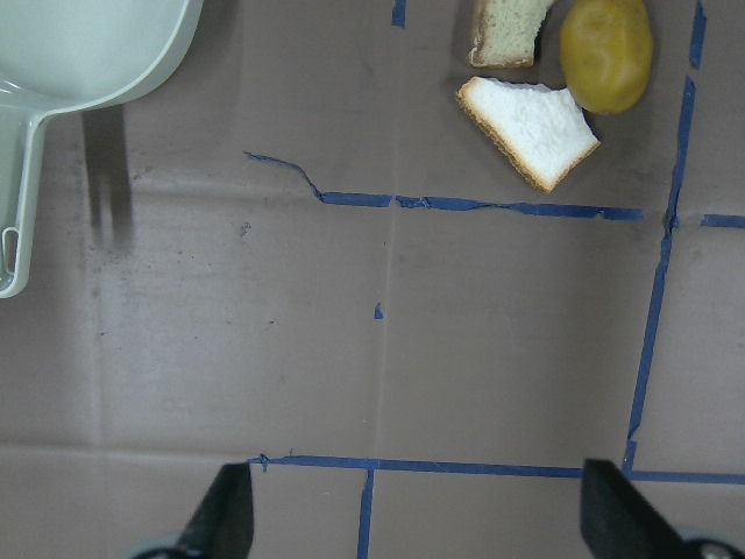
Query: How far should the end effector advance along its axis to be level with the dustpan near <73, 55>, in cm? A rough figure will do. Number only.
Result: 29
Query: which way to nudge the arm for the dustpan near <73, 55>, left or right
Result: left
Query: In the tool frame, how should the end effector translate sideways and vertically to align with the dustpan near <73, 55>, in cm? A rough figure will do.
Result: left: 25 / up: 20
